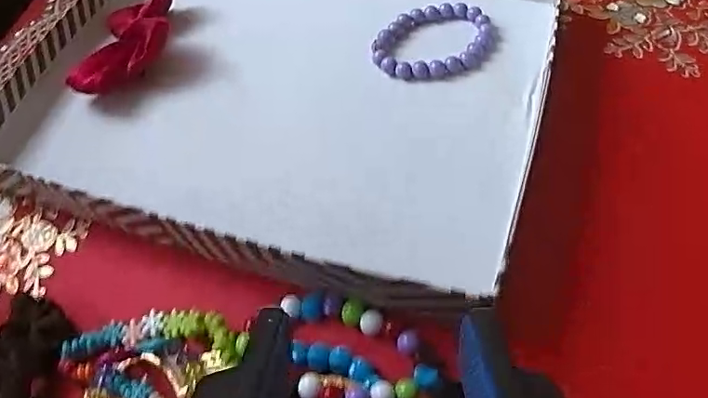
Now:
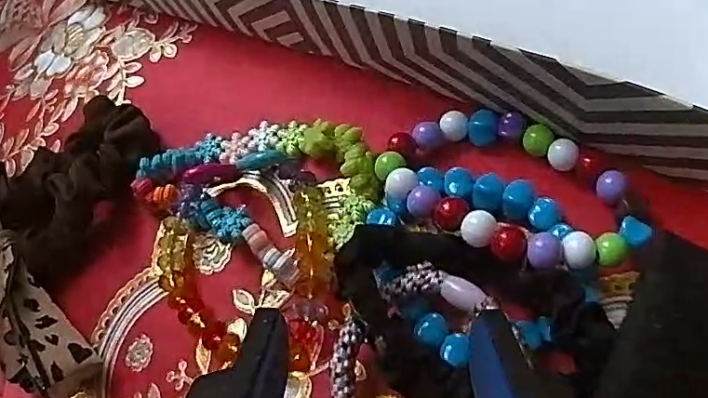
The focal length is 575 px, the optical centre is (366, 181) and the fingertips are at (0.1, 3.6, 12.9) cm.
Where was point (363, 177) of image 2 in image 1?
[229, 351]
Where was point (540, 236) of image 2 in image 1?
[354, 388]
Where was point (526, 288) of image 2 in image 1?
out of view
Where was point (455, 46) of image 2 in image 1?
[281, 257]
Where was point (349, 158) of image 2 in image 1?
[217, 338]
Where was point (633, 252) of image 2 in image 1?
[423, 391]
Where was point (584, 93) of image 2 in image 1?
[374, 286]
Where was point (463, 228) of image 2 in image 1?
[299, 387]
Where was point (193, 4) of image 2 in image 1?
[86, 210]
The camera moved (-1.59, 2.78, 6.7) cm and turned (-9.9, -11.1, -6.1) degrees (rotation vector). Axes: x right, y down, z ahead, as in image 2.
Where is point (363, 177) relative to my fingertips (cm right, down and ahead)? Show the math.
Match in image 1: (229, 351)
Lens distortion: too large to triangulate
Depth by eye ~ 17.4 cm
Right of the camera = (x - centre x) * depth / focal length = (363 - 366) * 17.4 / 575 = -0.1 cm
Down from the camera = (y - centre y) * depth / focal length = (177 - 181) * 17.4 / 575 = -0.1 cm
From the fingertips = (right, down, depth) - fingertips = (-0.1, -0.1, 17.4) - (0.1, 3.6, 12.9) = (-0.2, -3.7, 4.5) cm
Would closing now pinch that exact spot? no
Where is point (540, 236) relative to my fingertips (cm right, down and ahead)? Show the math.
Match in image 1: (354, 388)
Lens distortion: too large to triangulate
Depth by eye ~ 14.1 cm
Right of the camera = (x - centre x) * depth / focal length = (540 - 366) * 14.1 / 575 = 4.3 cm
Down from the camera = (y - centre y) * depth / focal length = (236 - 181) * 14.1 / 575 = 1.3 cm
From the fingertips = (right, down, depth) - fingertips = (4.3, 1.3, 14.1) - (0.1, 3.6, 12.9) = (4.2, -2.3, 1.2) cm
Would closing now pinch that exact spot? no
